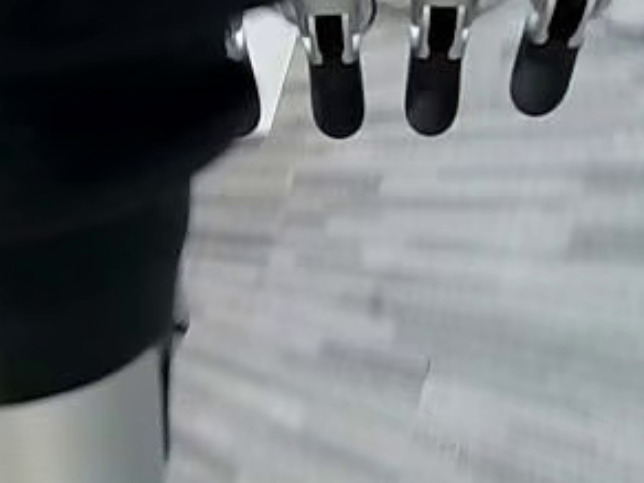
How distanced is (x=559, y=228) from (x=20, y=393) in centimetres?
76.0

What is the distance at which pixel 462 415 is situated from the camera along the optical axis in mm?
771

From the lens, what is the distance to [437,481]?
767 millimetres

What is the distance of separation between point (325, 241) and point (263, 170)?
22.6 centimetres

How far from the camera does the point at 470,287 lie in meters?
0.817

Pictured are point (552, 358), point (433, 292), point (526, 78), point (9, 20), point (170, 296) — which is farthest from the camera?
point (433, 292)

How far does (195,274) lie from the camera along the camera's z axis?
4.040 ft

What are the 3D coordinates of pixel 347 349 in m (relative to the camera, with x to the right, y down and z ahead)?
(0.034, 0.145, 0.922)

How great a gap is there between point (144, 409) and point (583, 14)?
0.389 ft

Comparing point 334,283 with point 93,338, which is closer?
point 93,338

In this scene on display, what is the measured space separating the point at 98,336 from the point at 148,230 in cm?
1.1

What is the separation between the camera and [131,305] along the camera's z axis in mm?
63

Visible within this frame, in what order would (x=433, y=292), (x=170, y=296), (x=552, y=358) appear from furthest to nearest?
(x=433, y=292), (x=552, y=358), (x=170, y=296)

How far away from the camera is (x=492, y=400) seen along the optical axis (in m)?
0.752

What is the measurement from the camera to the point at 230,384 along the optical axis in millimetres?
1069

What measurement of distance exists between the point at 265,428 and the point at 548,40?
35.05 inches

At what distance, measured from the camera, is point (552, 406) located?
70.3 cm

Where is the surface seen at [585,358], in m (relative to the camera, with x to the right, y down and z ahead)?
(0.262, 0.117, 0.697)

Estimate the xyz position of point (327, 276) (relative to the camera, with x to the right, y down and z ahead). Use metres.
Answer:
(0.007, 0.051, 0.990)

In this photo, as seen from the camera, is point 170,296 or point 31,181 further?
point 170,296

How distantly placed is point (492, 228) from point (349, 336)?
241mm

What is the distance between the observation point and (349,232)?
988 mm

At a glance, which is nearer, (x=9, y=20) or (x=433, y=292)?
(x=9, y=20)
